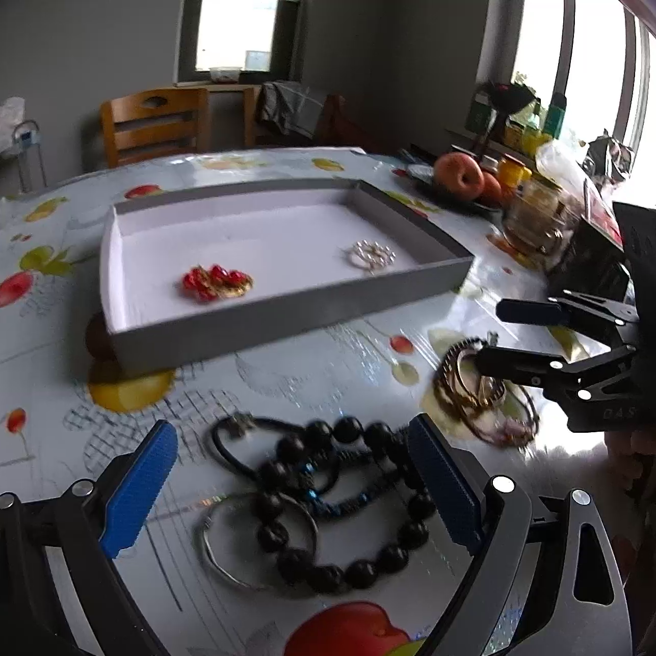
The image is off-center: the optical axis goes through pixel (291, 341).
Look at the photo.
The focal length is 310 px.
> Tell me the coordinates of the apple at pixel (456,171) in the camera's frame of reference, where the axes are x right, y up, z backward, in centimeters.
[27.1, 27.6, -42.1]
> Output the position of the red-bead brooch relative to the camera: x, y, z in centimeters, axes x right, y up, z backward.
[-5.5, 3.8, -21.6]
